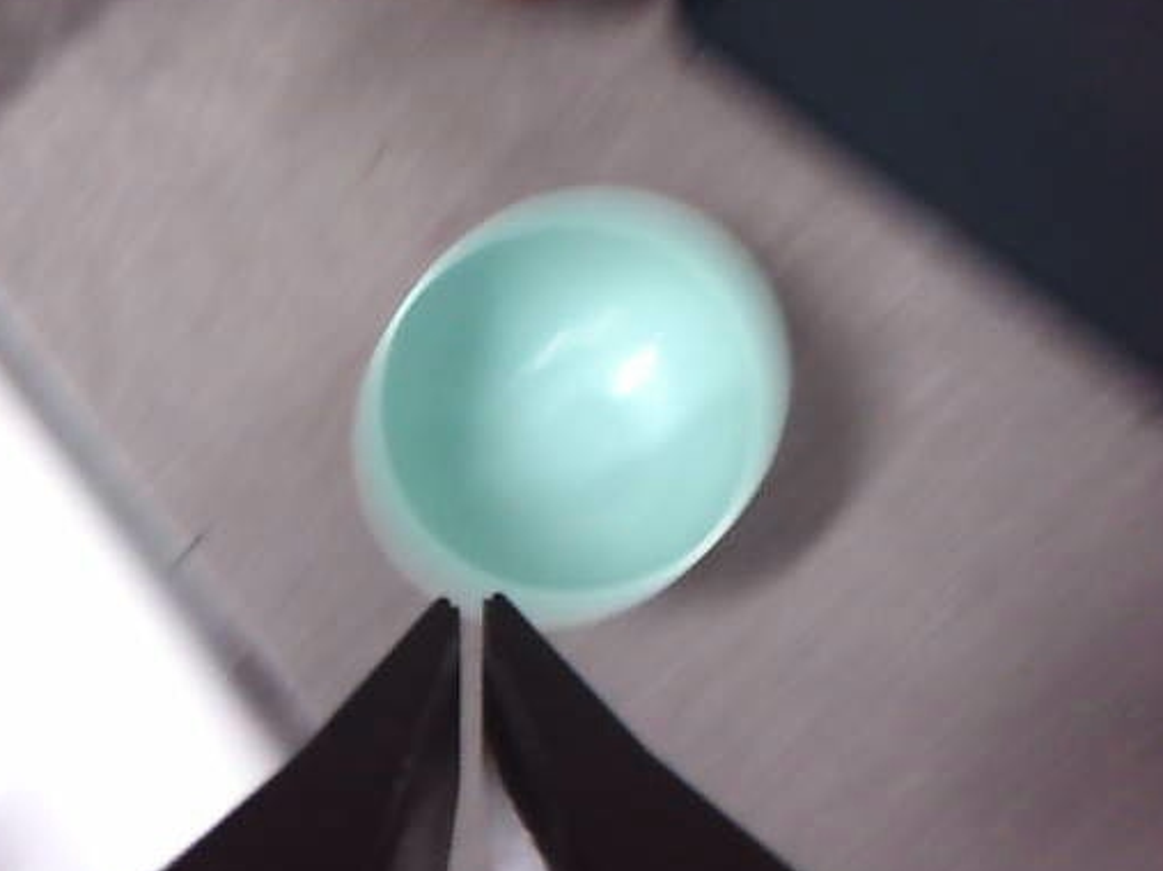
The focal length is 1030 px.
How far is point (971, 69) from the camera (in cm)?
34.7
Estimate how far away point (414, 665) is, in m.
0.102
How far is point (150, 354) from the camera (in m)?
0.408
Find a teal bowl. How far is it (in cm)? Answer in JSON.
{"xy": [572, 409], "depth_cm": 35.0}
